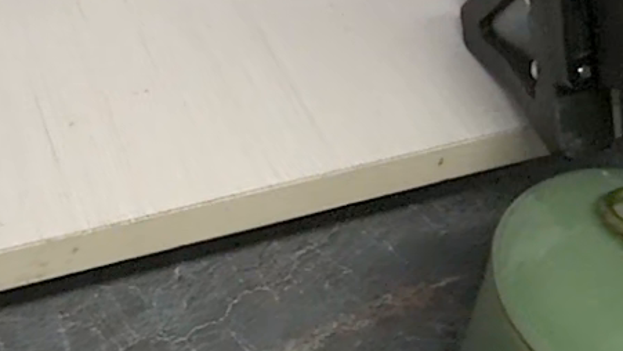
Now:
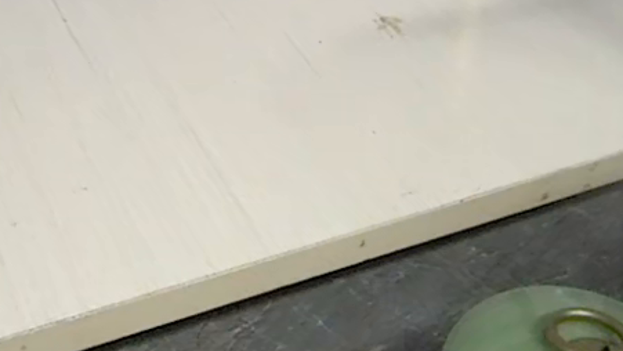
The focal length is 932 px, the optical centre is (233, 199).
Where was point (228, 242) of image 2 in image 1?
[296, 152]
